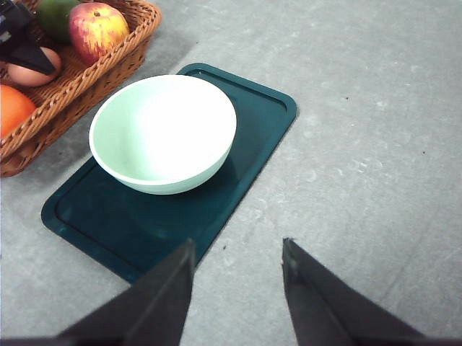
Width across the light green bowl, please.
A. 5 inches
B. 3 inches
A
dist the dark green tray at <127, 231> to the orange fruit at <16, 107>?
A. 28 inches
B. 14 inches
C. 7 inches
C
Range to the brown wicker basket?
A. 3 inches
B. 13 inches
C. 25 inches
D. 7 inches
B
